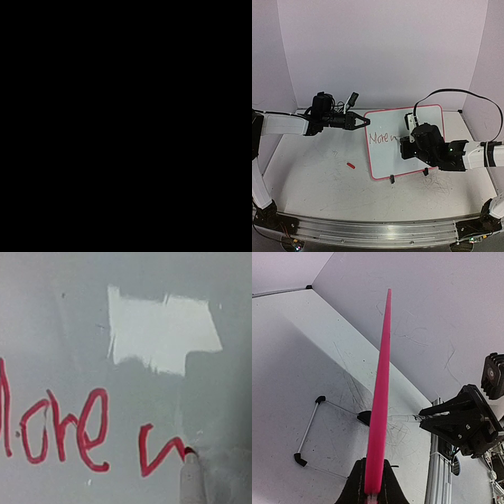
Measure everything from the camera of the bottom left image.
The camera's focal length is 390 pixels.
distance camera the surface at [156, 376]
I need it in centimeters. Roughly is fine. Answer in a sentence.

The estimated depth of the surface at [156, 376] from the camera is 14 cm.

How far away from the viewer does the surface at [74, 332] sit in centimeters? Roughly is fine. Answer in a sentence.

The surface at [74, 332] sits 14 cm from the camera.

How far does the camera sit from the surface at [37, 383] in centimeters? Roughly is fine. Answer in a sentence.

In this image, the depth of the surface at [37, 383] is roughly 16 cm.

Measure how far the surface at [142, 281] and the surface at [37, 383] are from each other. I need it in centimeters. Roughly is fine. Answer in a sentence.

The surface at [37, 383] lies at a distance from the surface at [142, 281] of about 6 cm.

